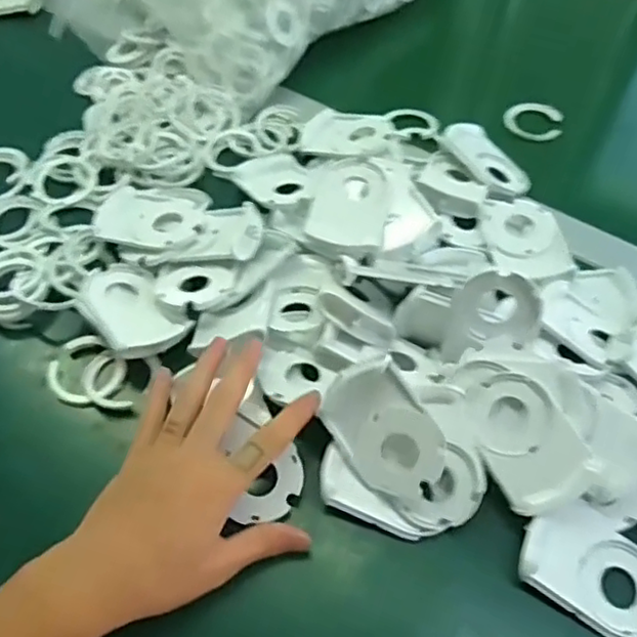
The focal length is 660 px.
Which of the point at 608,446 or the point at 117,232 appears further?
the point at 117,232

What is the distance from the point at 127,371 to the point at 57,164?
0.771ft

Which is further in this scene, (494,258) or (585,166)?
(585,166)

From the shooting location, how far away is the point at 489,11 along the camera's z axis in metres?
0.977

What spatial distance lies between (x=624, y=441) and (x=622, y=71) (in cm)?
190.1

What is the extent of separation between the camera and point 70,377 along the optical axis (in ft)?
1.512

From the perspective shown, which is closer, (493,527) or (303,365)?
(493,527)

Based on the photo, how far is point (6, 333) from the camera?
487mm

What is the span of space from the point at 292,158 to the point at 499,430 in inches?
12.31

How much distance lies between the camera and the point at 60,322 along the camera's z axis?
19.70 inches

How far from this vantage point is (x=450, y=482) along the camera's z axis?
40.7 centimetres

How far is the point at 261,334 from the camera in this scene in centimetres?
44.7

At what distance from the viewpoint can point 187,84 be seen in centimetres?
62.6

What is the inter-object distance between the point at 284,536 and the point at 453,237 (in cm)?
27.7

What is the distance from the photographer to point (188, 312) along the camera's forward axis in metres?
0.477

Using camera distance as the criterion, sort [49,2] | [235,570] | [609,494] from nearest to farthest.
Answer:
1. [235,570]
2. [609,494]
3. [49,2]

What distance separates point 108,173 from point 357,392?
326 mm

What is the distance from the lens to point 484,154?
59.9 centimetres

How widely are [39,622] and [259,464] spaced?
0.134 metres

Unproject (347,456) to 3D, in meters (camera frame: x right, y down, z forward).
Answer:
(0.018, 0.086, 0.413)

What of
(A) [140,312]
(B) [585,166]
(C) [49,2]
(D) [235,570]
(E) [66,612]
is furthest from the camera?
(B) [585,166]

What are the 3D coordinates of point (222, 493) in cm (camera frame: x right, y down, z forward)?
(-5.4, 9.8, 37.4)

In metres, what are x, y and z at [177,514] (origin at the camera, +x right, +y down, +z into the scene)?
(-0.077, 0.108, 0.363)
